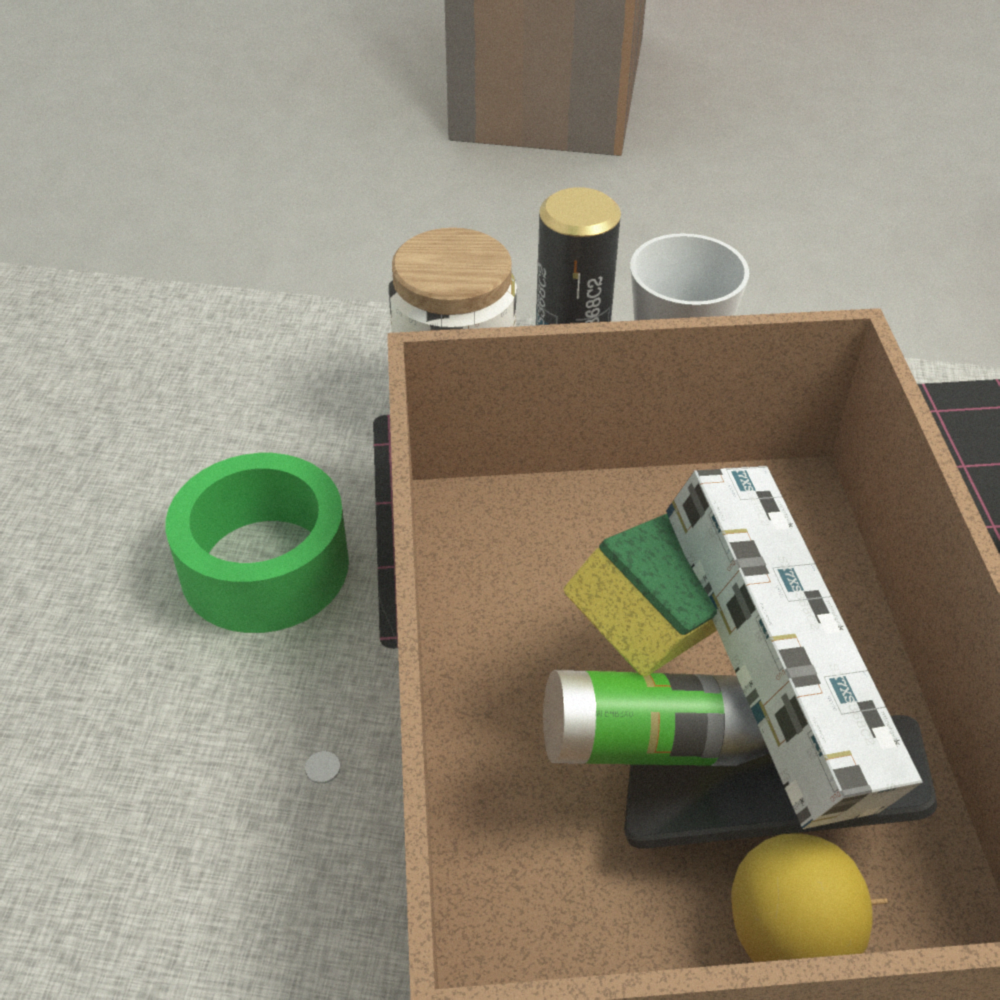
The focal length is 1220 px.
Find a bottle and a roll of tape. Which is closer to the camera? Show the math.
Bottle: at (649, 719), depth ~ 57.5 cm
Roll of tape: at (245, 503), depth ~ 76.7 cm
Comparison: 57.5 < 76.7
Closer: bottle
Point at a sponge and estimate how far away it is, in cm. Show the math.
Position in the image: (644, 595)
Edges: (606, 539), (680, 653)
Apparent size = sqrt((680 - 606)**2 + (653 - 539)**2) = 136 px
Physical size ~ 6.7 cm
Distance from the camera = focal length * physical size / apparent size = 1220 * 6.7 / 136 = 60.1 cm
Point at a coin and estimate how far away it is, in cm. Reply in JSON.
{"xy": [322, 767], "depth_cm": 65.8}
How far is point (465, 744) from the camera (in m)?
0.667
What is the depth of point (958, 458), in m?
0.825
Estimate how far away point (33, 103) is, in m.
2.512
